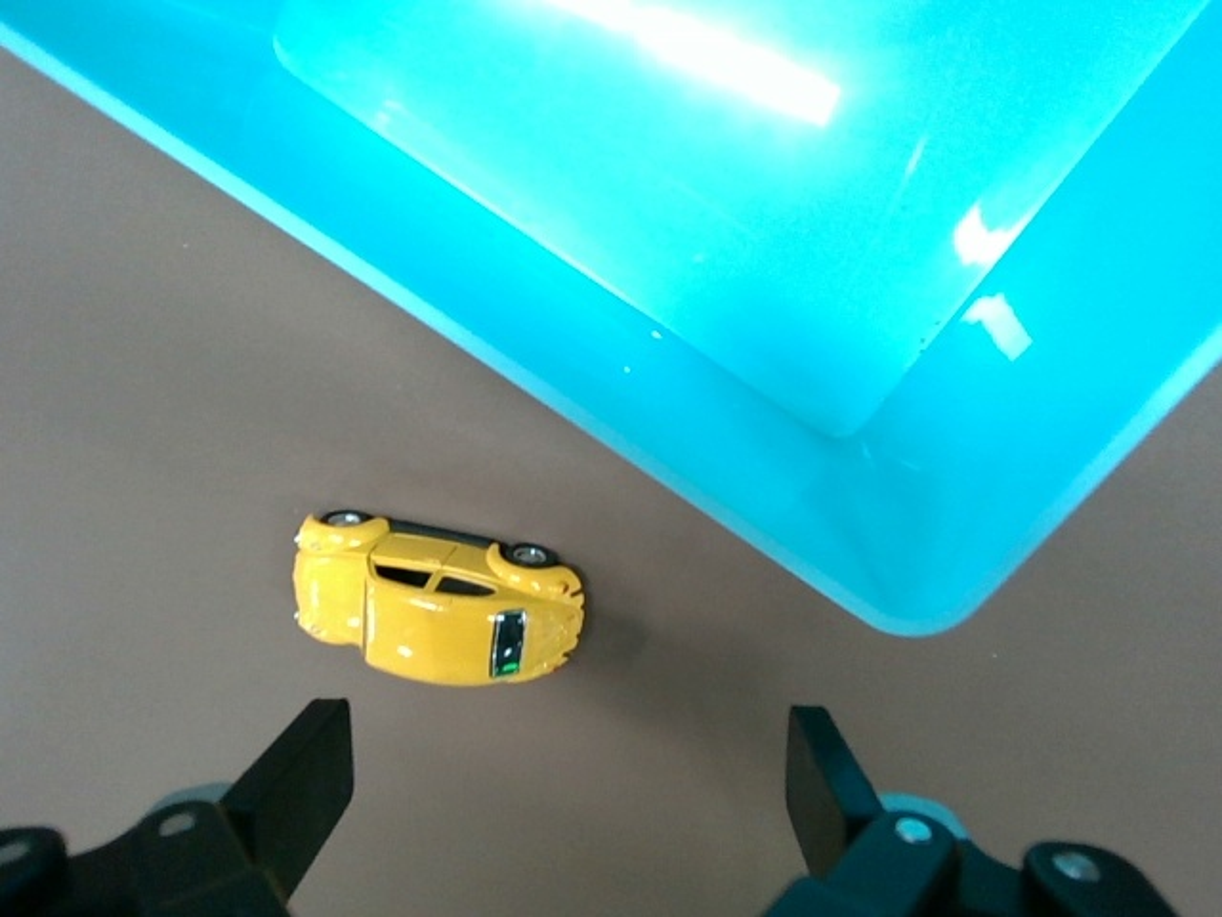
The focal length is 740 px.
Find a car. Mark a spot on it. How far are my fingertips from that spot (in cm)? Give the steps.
Where the fingertips would meet: pixel (570, 746), depth ≈ 16.4 cm
Car: pixel (436, 597), depth ≈ 24.3 cm
Ahead = object depth − fingertip depth = 24.3 − 16.4 = 7.9 cm
Right of the fingertips ≈ -4.9 cm
Down from the fingertips ≈ -1.9 cm
Total distance = √(ahead² + right² + down²) = √(7.9² + (-4.9)² + (-1.9)²) = 9.5 cm
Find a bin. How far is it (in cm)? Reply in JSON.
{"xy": [573, 363], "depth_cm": 16.5}
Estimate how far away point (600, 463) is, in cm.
25.6
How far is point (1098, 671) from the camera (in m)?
0.252
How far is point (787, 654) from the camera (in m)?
0.268
